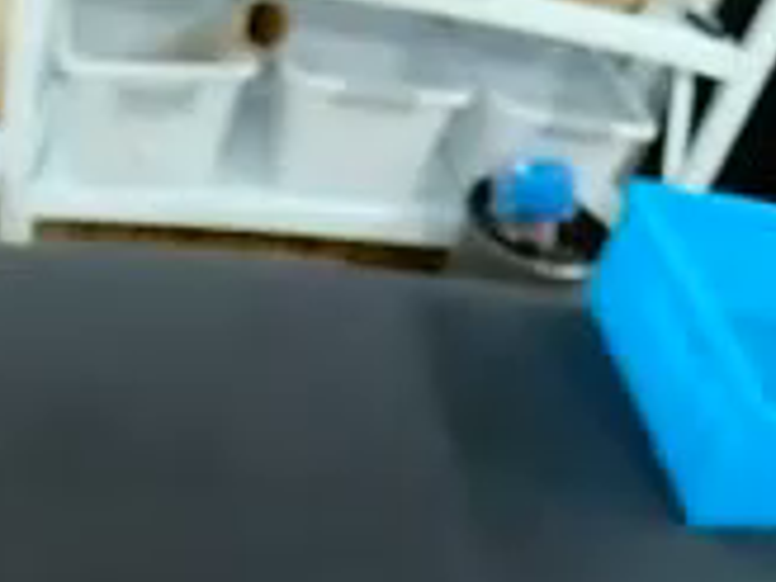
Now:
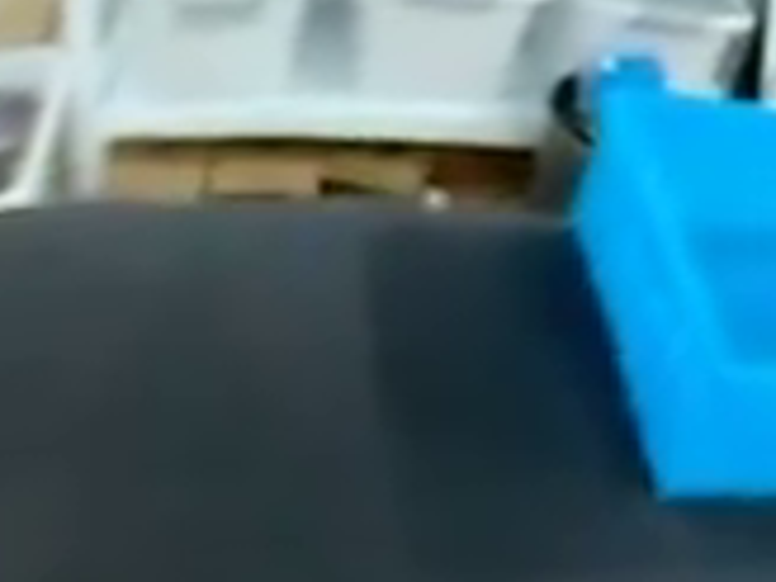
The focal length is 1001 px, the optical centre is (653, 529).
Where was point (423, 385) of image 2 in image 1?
[475, 424]
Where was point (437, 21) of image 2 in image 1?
[361, 120]
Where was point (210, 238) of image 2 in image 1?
[265, 286]
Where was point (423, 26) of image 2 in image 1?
[347, 124]
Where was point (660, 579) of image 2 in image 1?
out of view
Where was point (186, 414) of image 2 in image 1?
[268, 436]
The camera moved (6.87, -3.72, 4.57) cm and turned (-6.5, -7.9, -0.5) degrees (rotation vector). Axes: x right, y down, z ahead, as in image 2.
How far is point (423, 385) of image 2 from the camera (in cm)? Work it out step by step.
Match in image 1: (475, 424)
Lens distortion: small
With the camera's turn undone = (475, 424) rotated by (6.5, 7.9, 0.5) degrees = (614, 309)
Disparity in x = 614 - 423 = 191 px
Pixels from centre = 614 - 653 = -39 px
Depth = (focal length * move right - pixels from centre * move ahead) / disparity = (1001 * 6.87 - (-39) * 4.57) / 191 = (6876.87 - (-178.23)) / 191 = 7055.1 / 191 = 36.9 cm
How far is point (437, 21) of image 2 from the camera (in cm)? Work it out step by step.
Match in image 1: (361, 120)
Lens distortion: too large to triangulate
Depth by eye ≈ 129.4 cm
